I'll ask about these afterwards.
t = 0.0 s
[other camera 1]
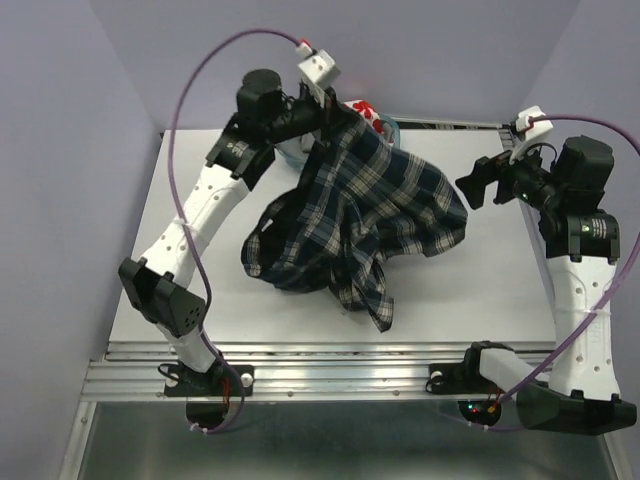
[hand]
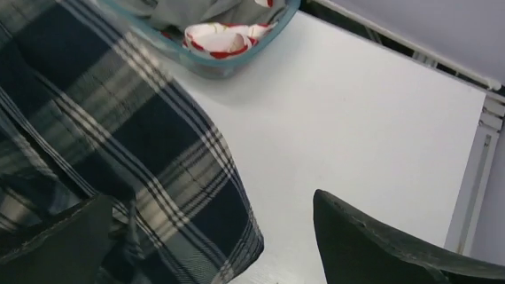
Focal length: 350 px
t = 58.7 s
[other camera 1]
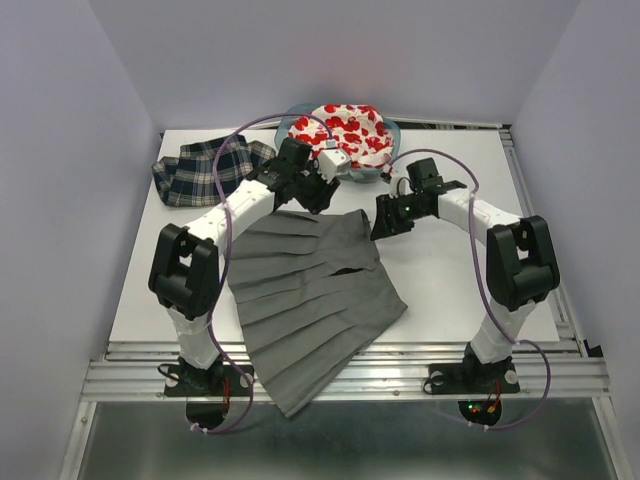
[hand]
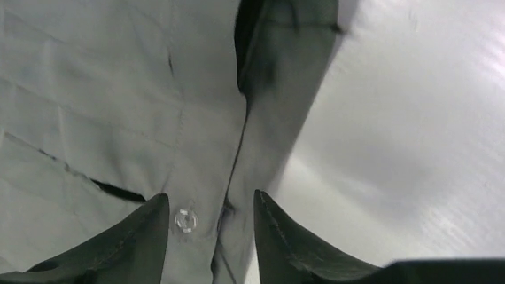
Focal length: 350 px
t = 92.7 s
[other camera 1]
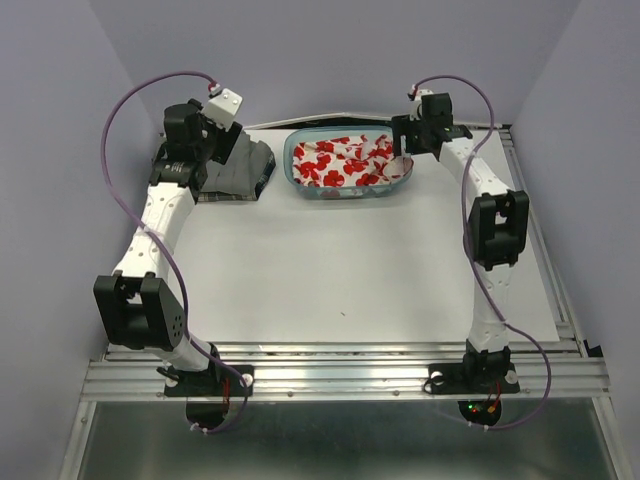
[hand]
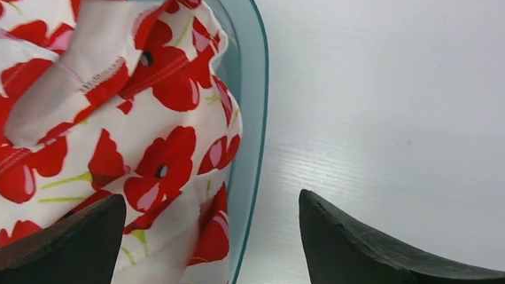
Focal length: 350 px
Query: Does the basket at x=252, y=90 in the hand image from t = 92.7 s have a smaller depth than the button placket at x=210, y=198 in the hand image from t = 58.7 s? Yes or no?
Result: No.
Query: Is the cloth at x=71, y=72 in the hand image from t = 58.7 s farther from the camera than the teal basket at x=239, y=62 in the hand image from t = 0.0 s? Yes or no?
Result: No.
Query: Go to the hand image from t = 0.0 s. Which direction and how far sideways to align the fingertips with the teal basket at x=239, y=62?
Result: 0.030 m to the right.
